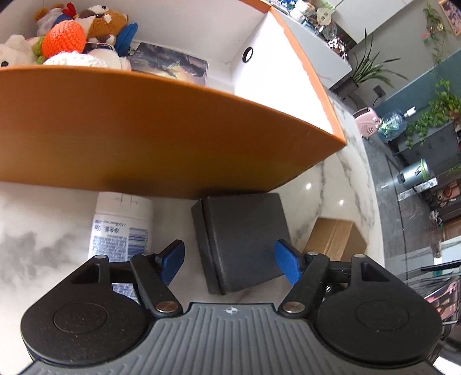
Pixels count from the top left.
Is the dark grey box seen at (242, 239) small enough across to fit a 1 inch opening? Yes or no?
no

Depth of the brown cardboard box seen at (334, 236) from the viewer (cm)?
Estimated at 16.6 centimetres.

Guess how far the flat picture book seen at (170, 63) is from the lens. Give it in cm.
I'd estimate 18.2 centimetres.

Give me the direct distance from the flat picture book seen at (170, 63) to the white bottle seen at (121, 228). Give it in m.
approx 0.167 metres

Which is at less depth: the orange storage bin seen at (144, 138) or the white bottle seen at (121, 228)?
The orange storage bin is in front.

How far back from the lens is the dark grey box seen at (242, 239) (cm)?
Around 14.3 centimetres.

